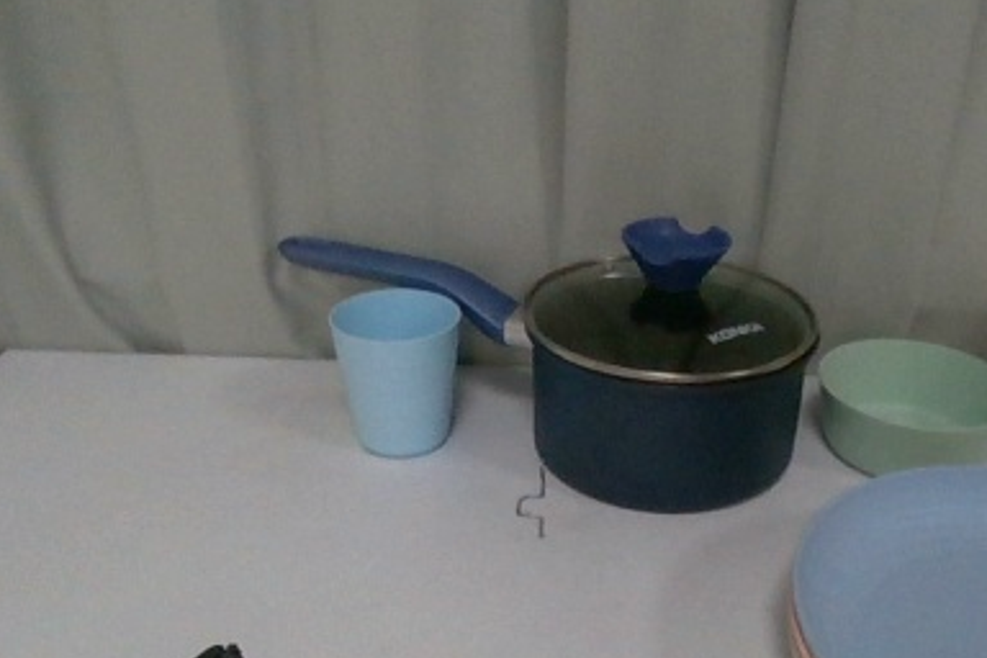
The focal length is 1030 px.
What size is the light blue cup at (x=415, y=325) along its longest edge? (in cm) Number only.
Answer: 10.5
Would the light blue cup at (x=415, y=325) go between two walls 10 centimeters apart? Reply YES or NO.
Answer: YES
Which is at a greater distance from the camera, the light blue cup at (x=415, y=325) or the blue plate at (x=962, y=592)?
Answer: light blue cup
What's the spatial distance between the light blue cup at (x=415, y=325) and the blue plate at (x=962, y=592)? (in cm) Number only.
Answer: 34.9
